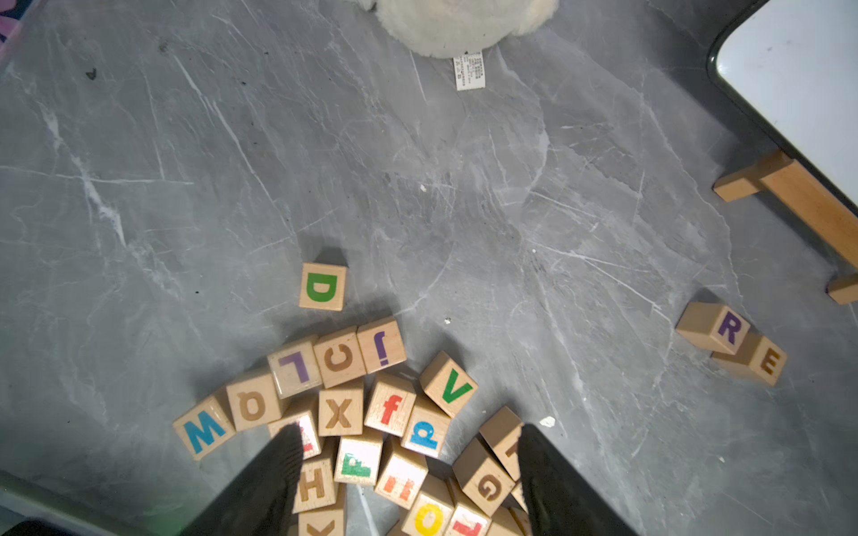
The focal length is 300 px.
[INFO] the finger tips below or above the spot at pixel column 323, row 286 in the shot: below
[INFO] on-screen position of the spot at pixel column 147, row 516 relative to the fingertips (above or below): below
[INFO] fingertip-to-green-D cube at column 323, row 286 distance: 5 in
